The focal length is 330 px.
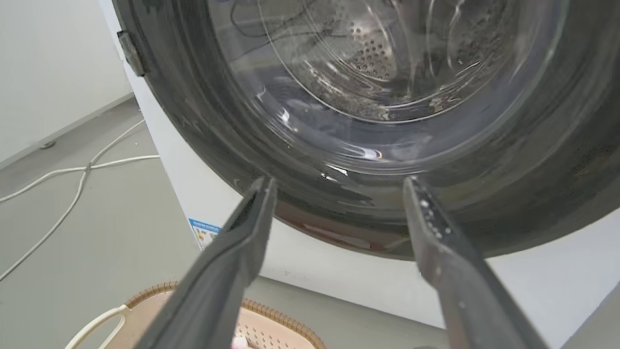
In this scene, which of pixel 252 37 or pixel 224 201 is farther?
pixel 224 201

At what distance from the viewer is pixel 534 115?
0.24 metres

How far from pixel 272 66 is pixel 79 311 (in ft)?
1.97

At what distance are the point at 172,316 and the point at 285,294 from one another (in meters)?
0.57

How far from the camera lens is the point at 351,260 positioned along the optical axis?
477mm

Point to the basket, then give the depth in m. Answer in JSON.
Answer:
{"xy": [283, 331], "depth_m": 0.421}

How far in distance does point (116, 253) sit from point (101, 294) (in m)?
0.10

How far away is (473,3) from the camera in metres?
0.26

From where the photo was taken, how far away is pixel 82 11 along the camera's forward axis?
3.308 feet

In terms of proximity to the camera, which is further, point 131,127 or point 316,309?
point 131,127

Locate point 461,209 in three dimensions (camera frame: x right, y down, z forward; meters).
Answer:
(0.140, 0.032, 0.296)

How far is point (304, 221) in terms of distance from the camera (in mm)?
398

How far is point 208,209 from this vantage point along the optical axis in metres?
0.55

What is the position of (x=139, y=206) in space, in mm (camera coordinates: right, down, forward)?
(-435, 81, 858)

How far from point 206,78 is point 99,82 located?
1012mm

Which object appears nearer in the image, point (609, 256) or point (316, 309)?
point (609, 256)

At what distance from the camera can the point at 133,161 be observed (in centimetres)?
103.8

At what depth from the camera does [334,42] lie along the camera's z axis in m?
0.33
